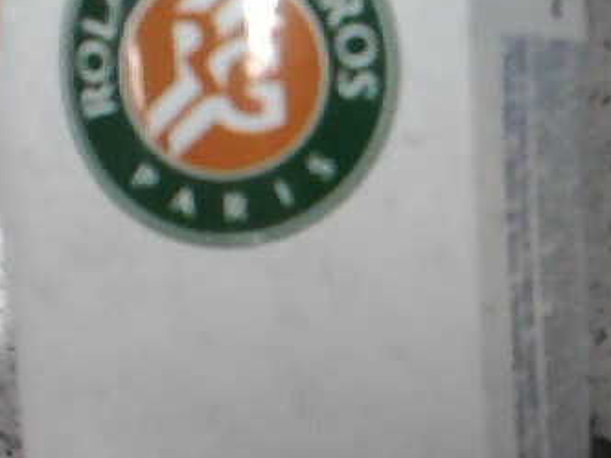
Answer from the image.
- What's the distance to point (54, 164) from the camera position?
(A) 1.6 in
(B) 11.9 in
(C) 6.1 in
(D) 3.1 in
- (D)
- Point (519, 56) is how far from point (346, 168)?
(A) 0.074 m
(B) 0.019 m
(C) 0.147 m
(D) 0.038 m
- (B)
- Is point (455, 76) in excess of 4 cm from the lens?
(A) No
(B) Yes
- (B)
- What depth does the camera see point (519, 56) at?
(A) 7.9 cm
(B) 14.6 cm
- (A)
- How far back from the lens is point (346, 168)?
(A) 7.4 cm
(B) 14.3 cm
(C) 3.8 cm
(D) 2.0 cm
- (A)
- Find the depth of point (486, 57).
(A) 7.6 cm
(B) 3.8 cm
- (A)
